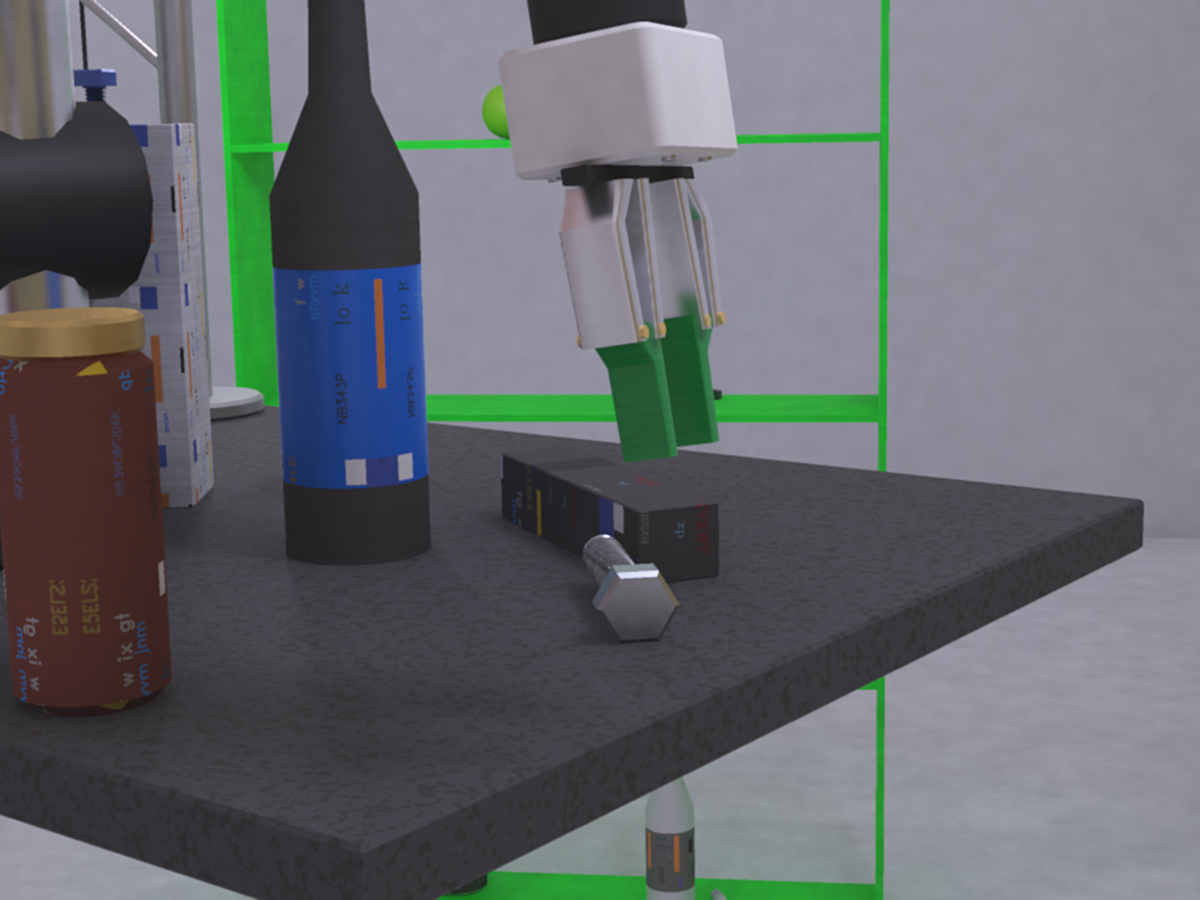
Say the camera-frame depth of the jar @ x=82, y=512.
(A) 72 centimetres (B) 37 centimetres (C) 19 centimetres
(A) 72 centimetres
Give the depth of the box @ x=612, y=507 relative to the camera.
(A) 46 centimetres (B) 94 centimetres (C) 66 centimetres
(B) 94 centimetres
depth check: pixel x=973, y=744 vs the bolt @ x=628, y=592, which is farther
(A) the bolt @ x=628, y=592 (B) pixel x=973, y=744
(B) pixel x=973, y=744
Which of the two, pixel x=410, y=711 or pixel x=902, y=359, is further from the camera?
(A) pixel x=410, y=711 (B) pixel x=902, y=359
(B) pixel x=902, y=359
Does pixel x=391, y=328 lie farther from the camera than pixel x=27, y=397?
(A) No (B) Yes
(B) Yes
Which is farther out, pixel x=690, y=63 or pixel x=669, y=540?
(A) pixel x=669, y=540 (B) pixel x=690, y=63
(A) pixel x=669, y=540
